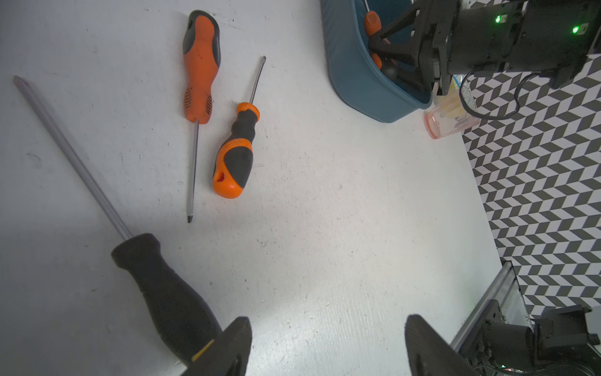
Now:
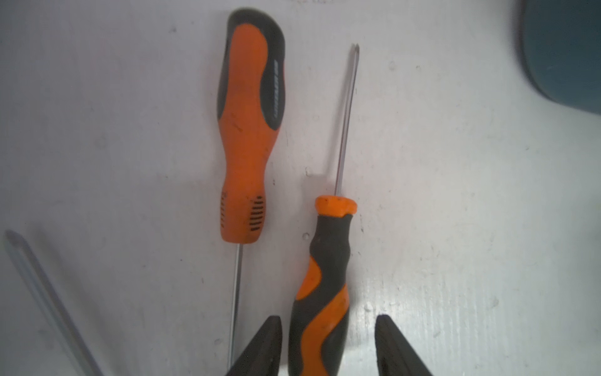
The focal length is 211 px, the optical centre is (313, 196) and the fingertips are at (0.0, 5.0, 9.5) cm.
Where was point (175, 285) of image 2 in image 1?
[148, 145]
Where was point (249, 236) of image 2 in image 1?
[205, 115]
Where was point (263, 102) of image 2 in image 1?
[213, 50]
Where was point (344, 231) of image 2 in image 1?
[252, 121]
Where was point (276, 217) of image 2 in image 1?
[215, 119]
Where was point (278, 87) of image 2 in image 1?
[217, 49]
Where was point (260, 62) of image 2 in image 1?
[211, 33]
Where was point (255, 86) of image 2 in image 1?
[209, 42]
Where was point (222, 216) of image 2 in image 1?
[187, 102]
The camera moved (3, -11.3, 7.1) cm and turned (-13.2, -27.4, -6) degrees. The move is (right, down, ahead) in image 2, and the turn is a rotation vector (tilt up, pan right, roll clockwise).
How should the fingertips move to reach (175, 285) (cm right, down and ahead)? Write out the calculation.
Match in image 1: (148, 145)
Lens distortion: small
Corrected for the turn = (148, 145) rotated by (13.2, 27.4, 6) degrees = (274, 95)
Parallax in y = 95 - 285 = -190 px
Pixels from centre = 95 - 196 = -101 px
Depth = (focal length * move down - pixels from centre * move ahead) / parallax = (211 * (-11.3) - (-101) * 7.1) / (-190) = (-2384.3 - (-717.1)) / (-190) = -1667.2 / (-190) = 8.8 cm
Right of the camera: about -5.8 cm
Down from the camera: about 3.5 cm
Offset = (right, down, depth) - fingertips = (-5.8, 3.5, 8.8) - (0.0, 5.0, 9.5) = (-5.8, -1.5, -0.7) cm
Between the fingers? no
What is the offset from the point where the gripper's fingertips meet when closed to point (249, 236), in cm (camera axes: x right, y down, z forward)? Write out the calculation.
Match in image 1: (205, 115)
Lens distortion: small
Corrected for the turn = (205, 115) rotated by (13.2, 27.4, 6) degrees = (320, 59)
Parallax in y = 59 - 236 = -177 px
Pixels from centre = 59 - 196 = -137 px
Depth = (focal length * move down - pixels from centre * move ahead) / parallax = (211 * (-11.3) - (-137) * 7.1) / (-177) = (-2384.3 - (-972.7)) / (-177) = -1411.6 / (-177) = 8.0 cm
Right of the camera = (x - centre x) * depth / focal length = (249 - 313) * 8.0 / 211 = -2.4 cm
Down from the camera = (y - centre y) * depth / focal length = (236 - 196) * 8.0 / 211 = 1.5 cm
Offset = (right, down, depth) - fingertips = (-2.4, 1.5, 8.0) - (0.0, 5.0, 9.5) = (-2.4, -3.5, -1.5) cm
Between the fingers? no
